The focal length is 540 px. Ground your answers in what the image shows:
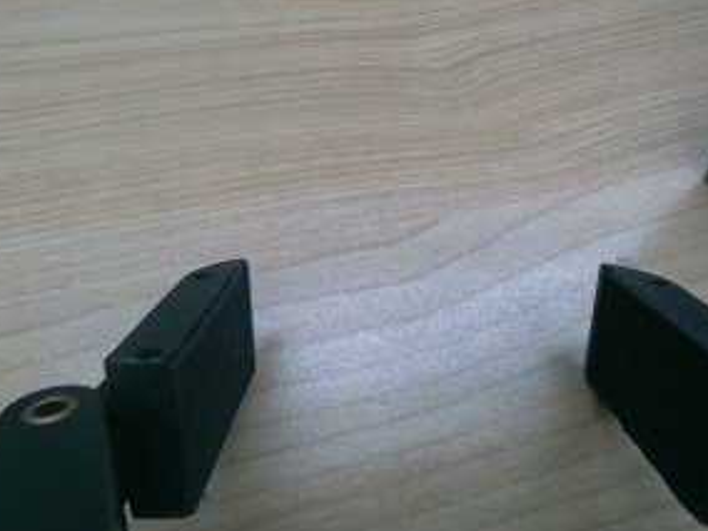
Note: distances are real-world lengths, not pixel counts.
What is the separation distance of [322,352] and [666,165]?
9.7 centimetres

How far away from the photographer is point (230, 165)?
134 mm

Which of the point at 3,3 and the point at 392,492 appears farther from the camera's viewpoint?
the point at 3,3

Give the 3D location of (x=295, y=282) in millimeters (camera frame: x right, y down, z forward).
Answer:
(-13, 4, 118)

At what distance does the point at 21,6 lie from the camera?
0.544ft

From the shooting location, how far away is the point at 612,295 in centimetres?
8.4

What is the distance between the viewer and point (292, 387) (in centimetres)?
10.6

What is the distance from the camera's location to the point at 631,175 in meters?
0.130

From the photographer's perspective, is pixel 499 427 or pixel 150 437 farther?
pixel 499 427

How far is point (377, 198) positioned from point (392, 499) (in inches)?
2.61

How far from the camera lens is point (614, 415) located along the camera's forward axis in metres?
0.095

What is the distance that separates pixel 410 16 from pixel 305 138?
0.184 ft

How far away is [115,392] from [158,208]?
7.0 cm

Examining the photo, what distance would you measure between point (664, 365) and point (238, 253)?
0.086 m

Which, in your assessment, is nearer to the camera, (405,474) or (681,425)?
(681,425)

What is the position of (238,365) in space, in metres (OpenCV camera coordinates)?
(-0.018, 0.016, 0.087)

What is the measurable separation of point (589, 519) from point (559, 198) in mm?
70

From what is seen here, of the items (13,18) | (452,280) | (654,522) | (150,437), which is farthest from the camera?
(13,18)

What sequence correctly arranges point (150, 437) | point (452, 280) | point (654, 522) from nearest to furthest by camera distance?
point (150, 437) → point (654, 522) → point (452, 280)

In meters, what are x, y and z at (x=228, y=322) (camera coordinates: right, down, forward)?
(-0.019, 0.009, 0.083)

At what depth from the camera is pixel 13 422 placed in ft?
0.203

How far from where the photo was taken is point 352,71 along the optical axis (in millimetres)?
150

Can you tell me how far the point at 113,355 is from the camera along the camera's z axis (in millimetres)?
66
